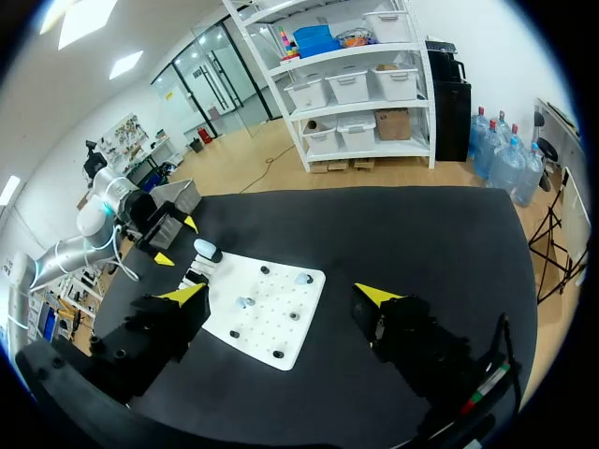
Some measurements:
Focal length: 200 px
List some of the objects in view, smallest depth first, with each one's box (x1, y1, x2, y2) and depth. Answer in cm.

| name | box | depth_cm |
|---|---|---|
| white pegboard | [191, 253, 326, 370] | 27.8 |
| white storage bin | [372, 64, 417, 101] | 89.1 |
| white storage bin | [326, 65, 369, 104] | 108.1 |
| white metal shelf | [289, 93, 430, 122] | 108.4 |
| white storage bin | [284, 73, 330, 109] | 123.8 |
| white metal shelf | [307, 131, 430, 162] | 126.8 |
| cardboard box | [375, 109, 412, 140] | 129.6 |
| white storage bin | [337, 111, 376, 152] | 132.6 |
| white storage bin | [302, 126, 341, 154] | 152.2 |

